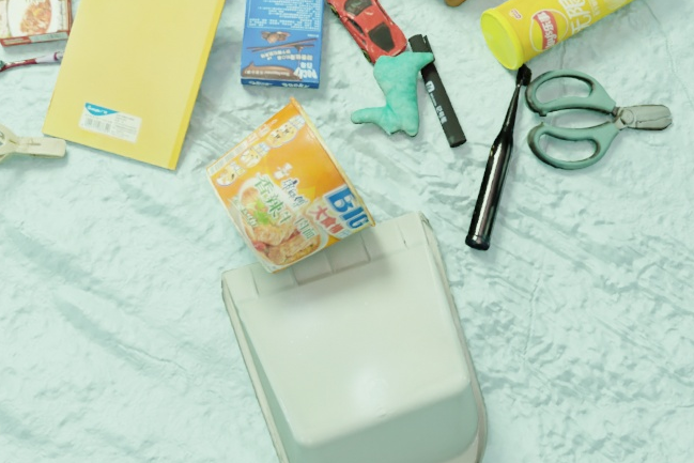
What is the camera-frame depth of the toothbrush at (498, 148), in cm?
104.1
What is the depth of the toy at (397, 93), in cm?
104.2
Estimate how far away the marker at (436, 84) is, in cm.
106.1
